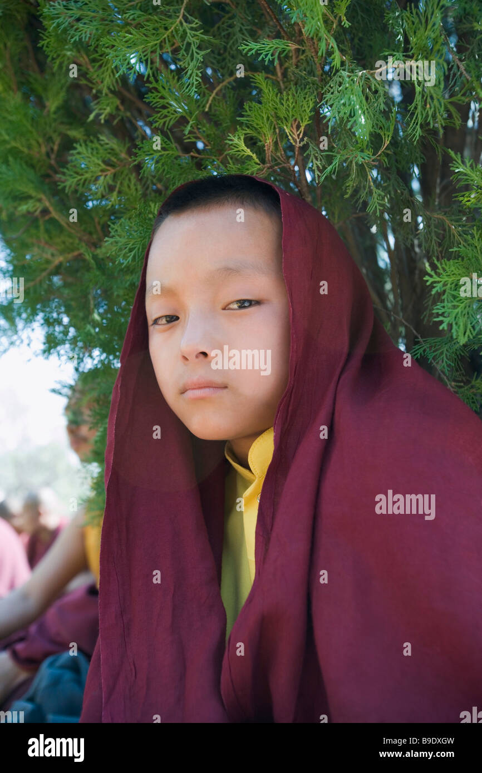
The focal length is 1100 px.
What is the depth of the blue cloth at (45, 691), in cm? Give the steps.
Opposite edges: (10, 708), (82, 708)
Actual size ~ 6.5 cm
Size in the image = 82 - 10 = 72 px
Depth = focal length * actual size / size in the image = 1100 * 6.5 / 72 = 99.3 cm
